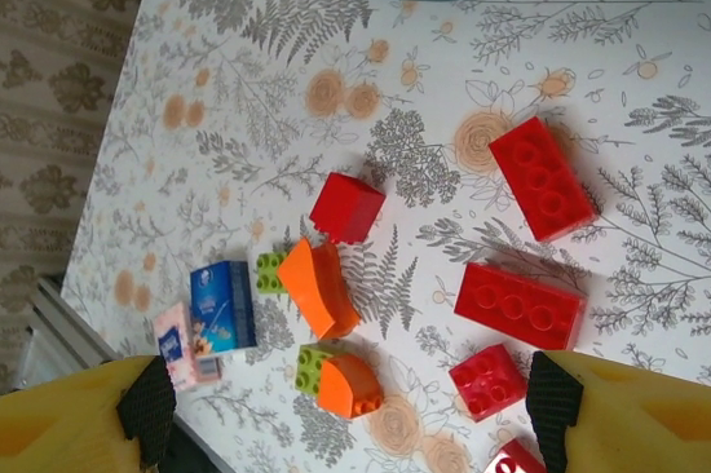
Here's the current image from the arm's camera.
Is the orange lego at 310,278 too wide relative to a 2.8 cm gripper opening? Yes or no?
Yes
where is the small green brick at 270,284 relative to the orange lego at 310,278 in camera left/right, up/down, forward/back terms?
Left: 3.3 cm, down: 1.2 cm, forward: 3.6 cm
